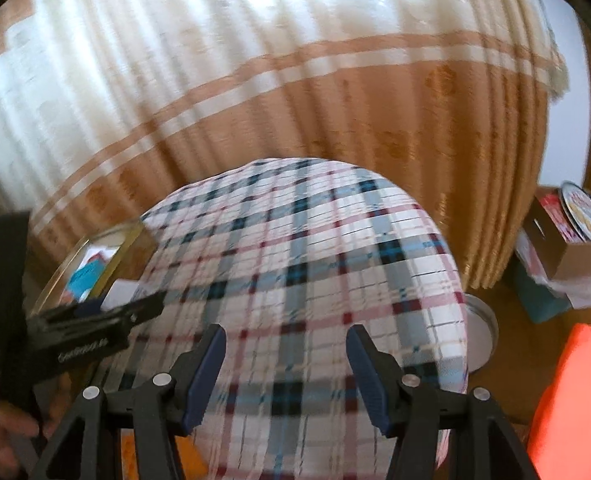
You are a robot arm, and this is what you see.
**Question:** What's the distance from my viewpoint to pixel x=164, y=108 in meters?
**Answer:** 0.437 metres

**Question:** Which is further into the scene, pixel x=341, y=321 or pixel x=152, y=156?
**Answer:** Pixel x=152, y=156

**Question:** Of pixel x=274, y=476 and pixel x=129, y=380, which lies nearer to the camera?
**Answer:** Pixel x=274, y=476

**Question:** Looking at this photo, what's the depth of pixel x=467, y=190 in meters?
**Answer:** 0.517 metres

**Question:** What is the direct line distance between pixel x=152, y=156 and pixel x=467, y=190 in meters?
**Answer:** 0.748 metres

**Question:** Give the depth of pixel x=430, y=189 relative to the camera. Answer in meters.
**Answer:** 0.593 metres

